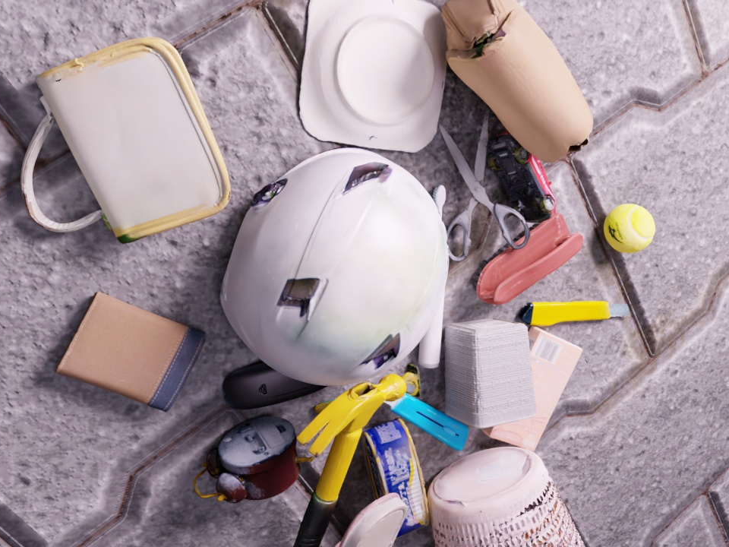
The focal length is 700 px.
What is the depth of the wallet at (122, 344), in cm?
69.0
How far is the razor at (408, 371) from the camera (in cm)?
82.8
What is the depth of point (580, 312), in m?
0.942
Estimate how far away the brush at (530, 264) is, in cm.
85.7
